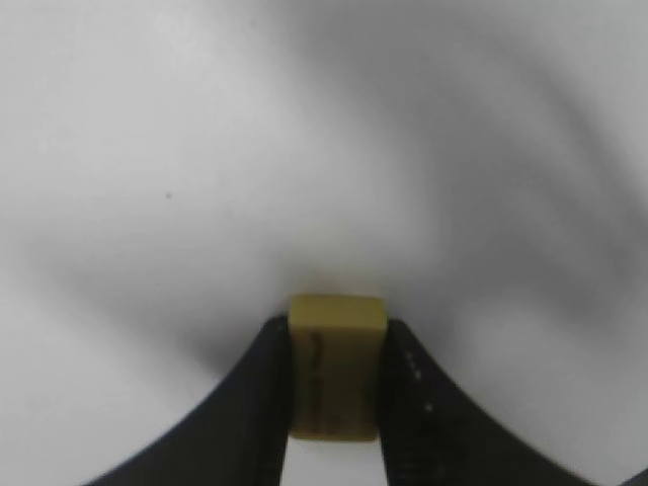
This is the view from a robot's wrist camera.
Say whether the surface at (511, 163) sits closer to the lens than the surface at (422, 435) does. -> no
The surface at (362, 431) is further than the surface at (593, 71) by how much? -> 2.1 cm
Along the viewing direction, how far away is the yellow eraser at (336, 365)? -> 10.9 cm
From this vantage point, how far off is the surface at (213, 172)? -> 10.2 cm
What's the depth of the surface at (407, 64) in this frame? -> 9.3 cm
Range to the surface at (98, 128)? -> 9.8 cm
